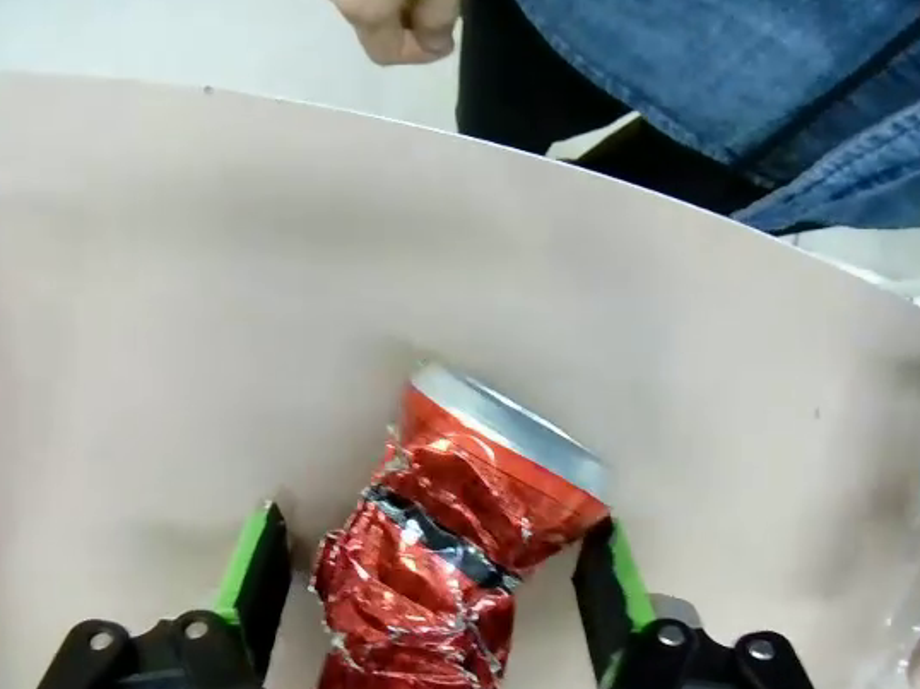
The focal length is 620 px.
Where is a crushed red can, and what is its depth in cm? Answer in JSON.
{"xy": [445, 604], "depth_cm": 12.1}
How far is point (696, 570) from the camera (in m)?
0.160
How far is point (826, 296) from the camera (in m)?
0.156
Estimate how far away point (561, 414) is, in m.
0.156
